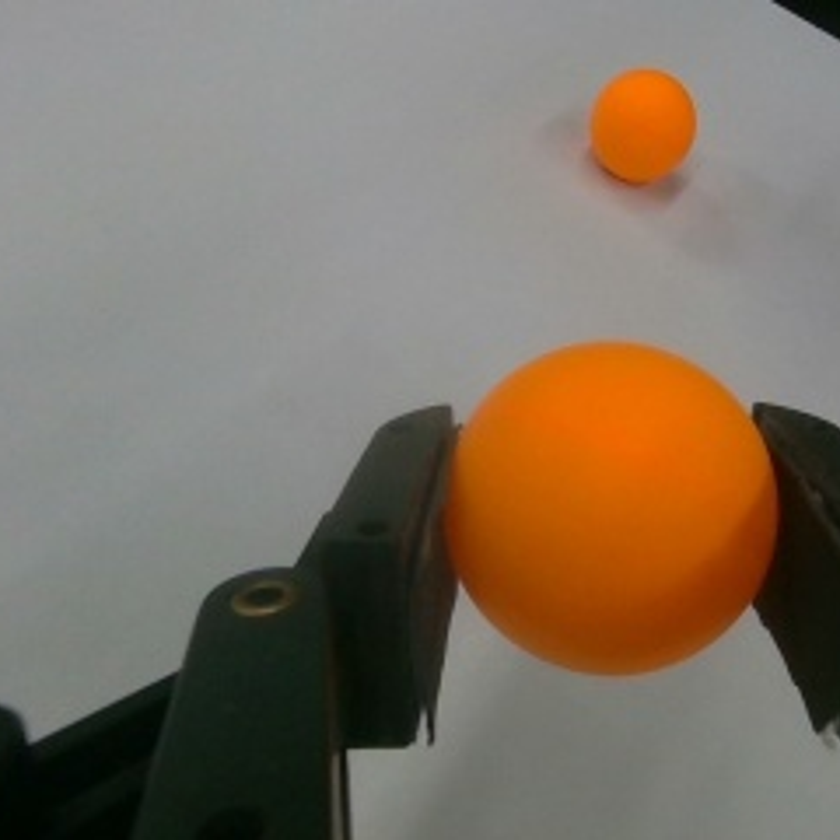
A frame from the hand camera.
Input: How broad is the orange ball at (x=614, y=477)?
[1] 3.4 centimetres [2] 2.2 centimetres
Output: 1
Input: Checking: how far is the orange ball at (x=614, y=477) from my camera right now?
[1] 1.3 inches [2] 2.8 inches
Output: 2
